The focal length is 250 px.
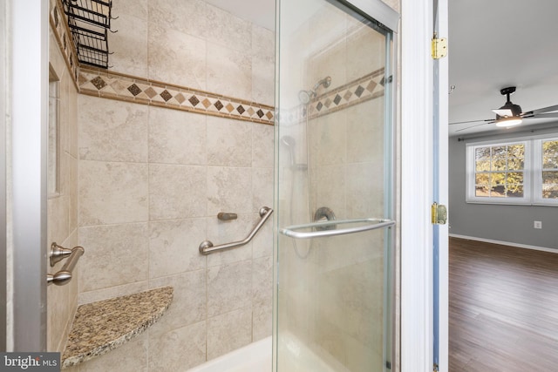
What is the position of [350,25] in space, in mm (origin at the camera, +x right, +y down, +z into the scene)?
(317, -716, 1099)

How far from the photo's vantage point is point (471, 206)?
220 inches

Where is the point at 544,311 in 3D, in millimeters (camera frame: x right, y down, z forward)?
(2623, 1241, 2432)

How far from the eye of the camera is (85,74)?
4.11ft

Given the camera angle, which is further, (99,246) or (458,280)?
(458,280)

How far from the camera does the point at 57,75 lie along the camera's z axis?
87 centimetres

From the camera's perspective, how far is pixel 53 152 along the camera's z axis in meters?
0.88

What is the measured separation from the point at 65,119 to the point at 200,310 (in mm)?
1267

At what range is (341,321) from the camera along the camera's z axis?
44.0 inches

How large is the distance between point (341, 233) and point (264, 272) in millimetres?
1025

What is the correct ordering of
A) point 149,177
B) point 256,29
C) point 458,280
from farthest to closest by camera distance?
point 458,280
point 256,29
point 149,177

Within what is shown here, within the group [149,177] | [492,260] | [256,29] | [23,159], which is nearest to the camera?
[23,159]

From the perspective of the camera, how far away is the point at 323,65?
1014 mm

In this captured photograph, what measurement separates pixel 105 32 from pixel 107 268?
3.83 feet

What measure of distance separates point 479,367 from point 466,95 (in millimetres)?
3142

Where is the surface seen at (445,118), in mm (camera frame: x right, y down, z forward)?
(761, -306, 1122)

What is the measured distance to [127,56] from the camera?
4.49 ft

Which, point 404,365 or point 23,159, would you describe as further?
point 404,365

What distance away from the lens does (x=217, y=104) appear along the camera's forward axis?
1650mm

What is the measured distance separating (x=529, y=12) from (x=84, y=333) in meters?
3.26

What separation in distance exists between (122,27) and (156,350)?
183cm

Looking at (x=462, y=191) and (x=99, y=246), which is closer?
(x=99, y=246)

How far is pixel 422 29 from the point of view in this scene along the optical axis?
1.11 m
